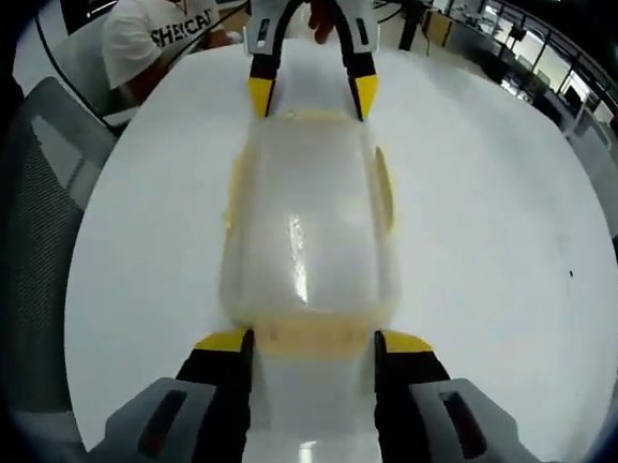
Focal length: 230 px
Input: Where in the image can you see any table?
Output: x=493, y=218
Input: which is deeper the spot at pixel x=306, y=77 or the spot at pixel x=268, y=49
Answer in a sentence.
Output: Comparing how far the spot at pixel x=306, y=77 and the spot at pixel x=268, y=49 are from the camera, the farther is the spot at pixel x=306, y=77.
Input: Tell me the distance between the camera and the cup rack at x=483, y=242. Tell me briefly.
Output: No cup rack in view, so I can't say.
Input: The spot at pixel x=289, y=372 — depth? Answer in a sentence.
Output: Measured from the camera, the spot at pixel x=289, y=372 is 11.2 cm away.
